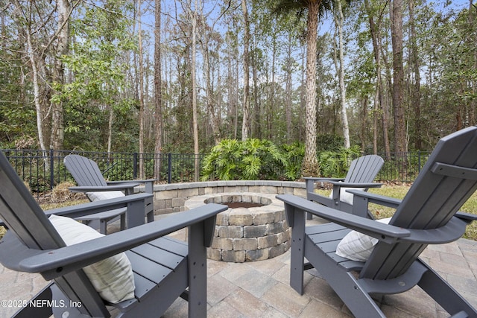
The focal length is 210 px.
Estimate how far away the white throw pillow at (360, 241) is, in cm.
125.2
